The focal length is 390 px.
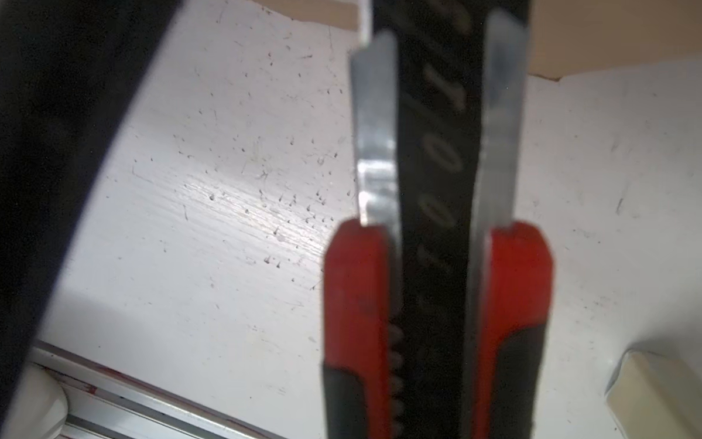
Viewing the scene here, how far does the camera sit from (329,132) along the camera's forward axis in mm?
214

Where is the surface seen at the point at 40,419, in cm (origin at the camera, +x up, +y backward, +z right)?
(-11.7, -27.6, -18.5)

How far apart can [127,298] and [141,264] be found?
0.025m

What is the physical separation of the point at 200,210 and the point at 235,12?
0.097m

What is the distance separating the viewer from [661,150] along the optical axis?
7.03 inches

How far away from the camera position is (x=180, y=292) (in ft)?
0.846

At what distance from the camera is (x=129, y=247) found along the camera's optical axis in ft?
0.839

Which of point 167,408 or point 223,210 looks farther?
point 167,408

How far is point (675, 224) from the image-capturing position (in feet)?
0.607

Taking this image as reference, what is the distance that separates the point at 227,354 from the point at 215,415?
0.049m

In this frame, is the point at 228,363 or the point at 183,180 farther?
the point at 228,363

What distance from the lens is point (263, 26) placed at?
8.17 inches

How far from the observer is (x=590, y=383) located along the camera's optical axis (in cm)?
21.9

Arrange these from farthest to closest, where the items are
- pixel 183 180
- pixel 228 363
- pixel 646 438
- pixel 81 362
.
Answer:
pixel 81 362
pixel 228 363
pixel 183 180
pixel 646 438

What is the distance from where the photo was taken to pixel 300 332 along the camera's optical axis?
0.249 meters

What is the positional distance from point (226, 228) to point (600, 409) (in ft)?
0.837

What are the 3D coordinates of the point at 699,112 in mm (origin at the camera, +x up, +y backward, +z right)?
(51, -171, 174)
